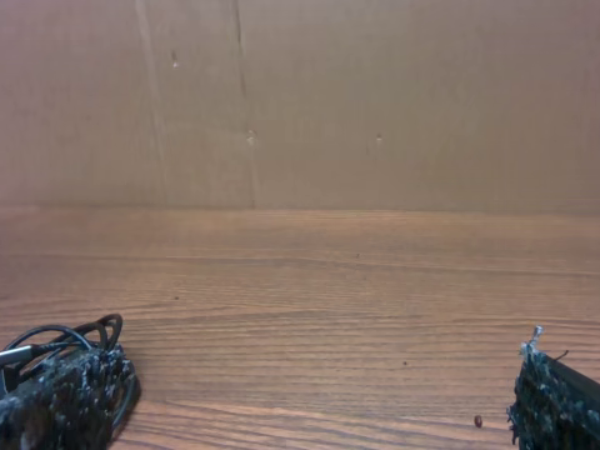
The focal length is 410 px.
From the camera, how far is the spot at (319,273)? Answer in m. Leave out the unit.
0.472
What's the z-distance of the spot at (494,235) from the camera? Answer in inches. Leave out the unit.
20.8
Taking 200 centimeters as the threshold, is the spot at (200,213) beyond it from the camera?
no
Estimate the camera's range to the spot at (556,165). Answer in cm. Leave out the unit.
55.3
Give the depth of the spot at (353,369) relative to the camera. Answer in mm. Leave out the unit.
336
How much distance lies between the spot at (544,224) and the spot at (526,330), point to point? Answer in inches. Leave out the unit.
9.9
